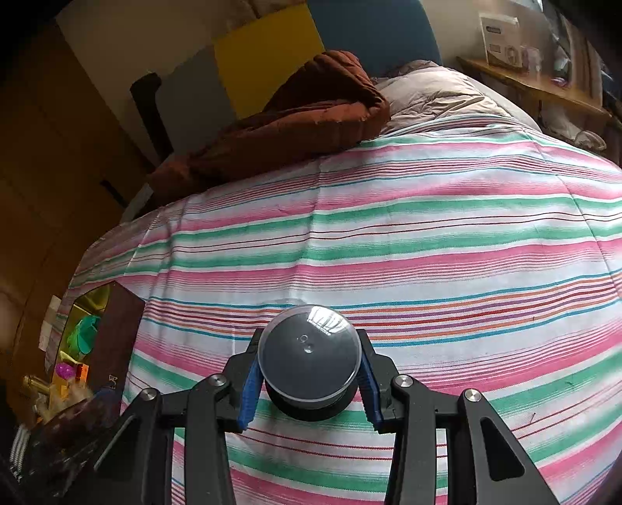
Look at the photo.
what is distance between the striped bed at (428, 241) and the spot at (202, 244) 26 cm.
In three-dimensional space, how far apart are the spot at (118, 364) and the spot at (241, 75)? 88 cm.
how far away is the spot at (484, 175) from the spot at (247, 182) 32 cm.
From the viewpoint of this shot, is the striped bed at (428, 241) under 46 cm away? Yep.
